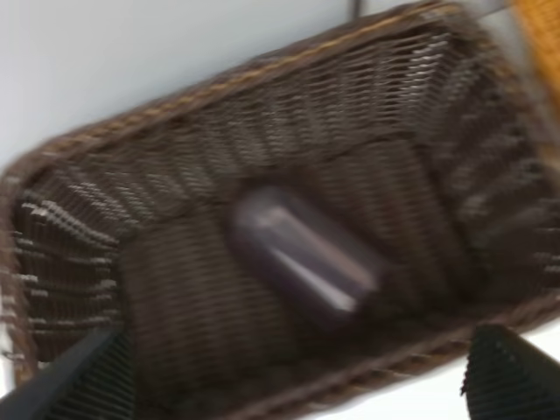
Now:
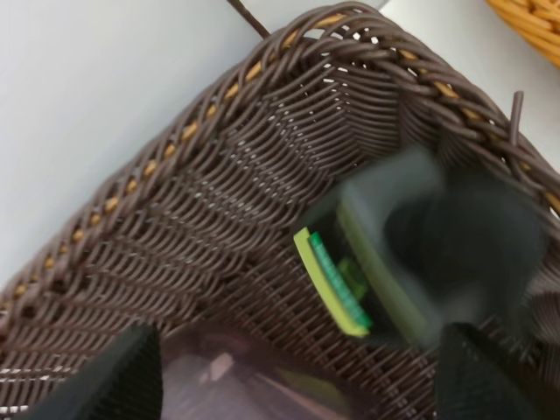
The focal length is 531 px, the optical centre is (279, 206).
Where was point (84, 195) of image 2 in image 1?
[172, 84]
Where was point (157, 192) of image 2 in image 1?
[284, 79]
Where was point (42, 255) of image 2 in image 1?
[178, 94]
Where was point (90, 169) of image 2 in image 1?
[189, 65]
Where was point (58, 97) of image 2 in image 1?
out of view
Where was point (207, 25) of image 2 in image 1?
out of view
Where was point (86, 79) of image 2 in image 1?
out of view
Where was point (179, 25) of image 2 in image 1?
out of view
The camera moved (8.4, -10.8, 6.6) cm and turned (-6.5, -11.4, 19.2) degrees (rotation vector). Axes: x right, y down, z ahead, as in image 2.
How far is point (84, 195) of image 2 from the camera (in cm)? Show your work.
Same point in image 1: (172, 84)
Lens distortion: small
With the camera's turn undone = (172, 84) rotated by (6.5, 11.4, -19.2) degrees = (232, 49)
Shift in x = 232 - 84 = 148 px
Pixels from centre = 232 - 279 = -47 px
Depth = (focal length * move right - pixels from centre * move ahead) / shift = (531 * 8.4 - (-47) * 6.6) / 148 = (4460.4 - (-310.2)) / 148 = 4770.6 / 148 = 32.2 cm
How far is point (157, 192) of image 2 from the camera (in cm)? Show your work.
Same point in image 1: (284, 79)
Lens distortion: small
With the camera's turn undone = (284, 79) rotated by (6.5, 11.4, -19.2) degrees = (336, 0)
Shift in y = 0 - 192 = -192 px
Pixels from centre = 0 - 206 = -206 px
Depth = (focal length * move down - pixels from centre * move ahead) / shift = (531 * (-10.8) - (-206) * 6.6) / (-192) = (-5734.8 - (-1359.6)) / (-192) = -4375.2 / (-192) = 22.8 cm
